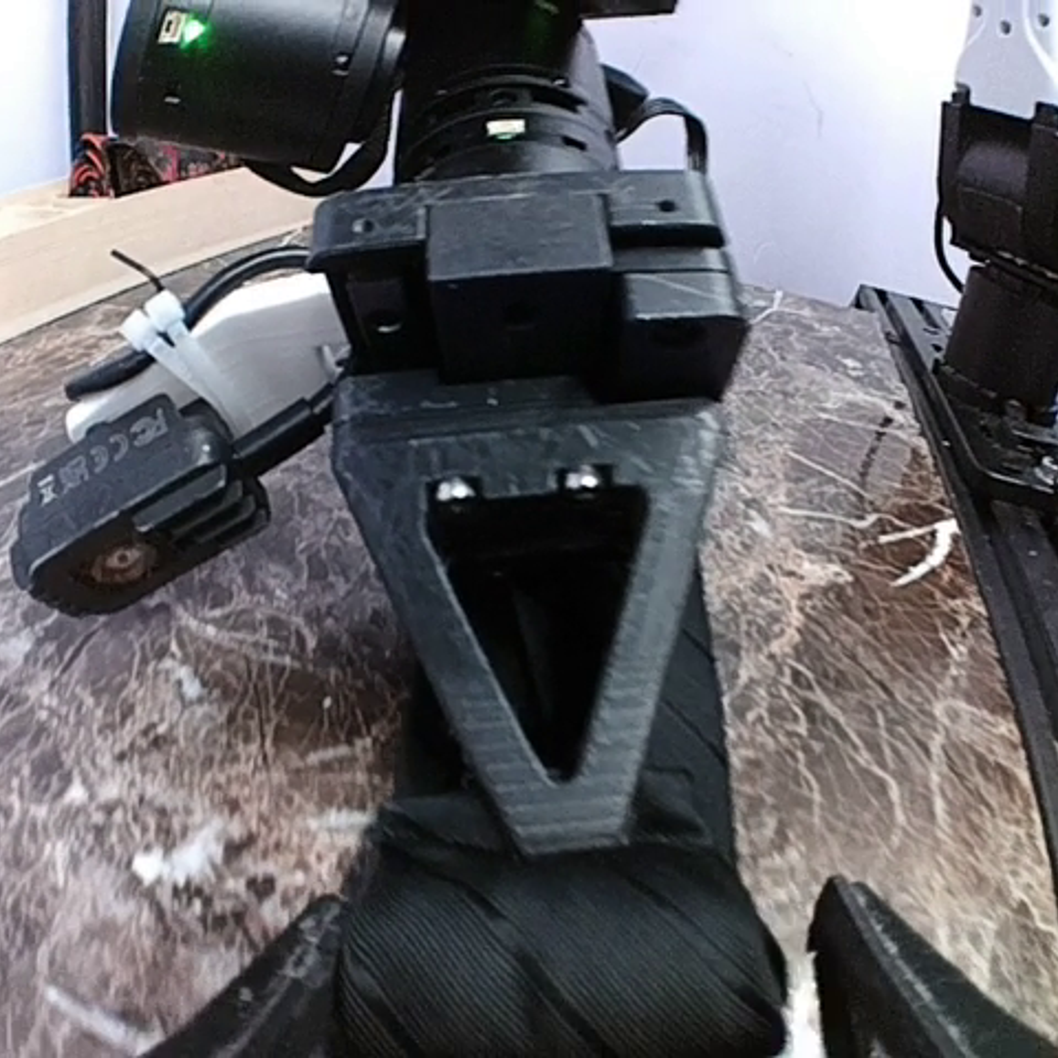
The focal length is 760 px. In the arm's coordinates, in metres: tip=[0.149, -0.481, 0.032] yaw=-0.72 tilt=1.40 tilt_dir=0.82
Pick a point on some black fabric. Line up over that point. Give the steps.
Black fabric: pixel (635, 948)
Going straight down, the gripper lands at: (594, 932)
Offset right in the picture ≈ 0.004 m
Offset up in the picture ≈ -0.007 m
Picture right, in the arm's axes = (cos(yaw), sin(yaw)) = (cos(-0.72), sin(-0.72)) = (0.752, -0.659)
Picture up, in the arm's axes = (-sin(yaw), cos(yaw)) = (0.659, 0.752)
Move = offset right × picture right + offset up × picture up = 0.004 × (0.752, -0.659) + (-0.007) × (0.659, 0.752) = (-0.002, -0.008) m
New position = tip + move = (0.149, -0.481) + (-0.002, -0.008) = (0.147, -0.489) m
Distance to move = √((-0.002)² + (-0.008)²) = 0.008 m
Lined up before the move (within 0.02 m)? 0.008 < 0.02, so yes
